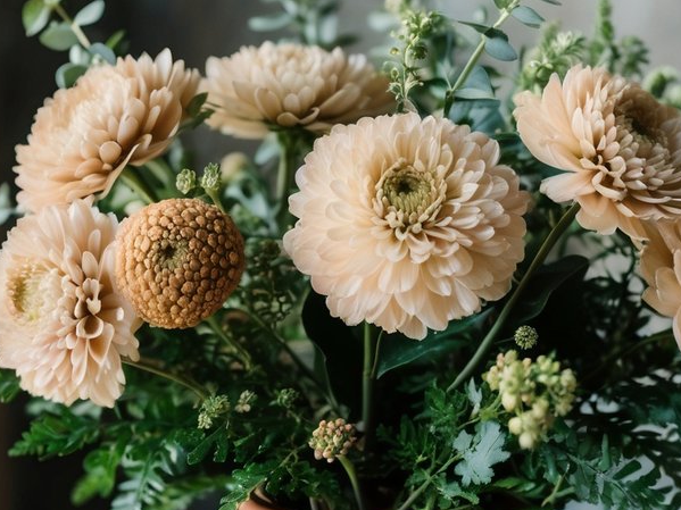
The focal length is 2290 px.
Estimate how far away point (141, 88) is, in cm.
83.5
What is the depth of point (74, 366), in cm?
81.2
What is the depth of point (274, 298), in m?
0.862
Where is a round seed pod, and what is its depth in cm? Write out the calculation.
Position in the image: (177, 261)
Edges: (141, 314), (215, 208)
Apparent span = sqrt((215 - 141)^2 + (314 - 208)^2) = 129 px
Physical span ≈ 4.5 cm
Depth = focal length * physical span / apparent span = 2290 * 4.5 / 129 = 79.9 cm
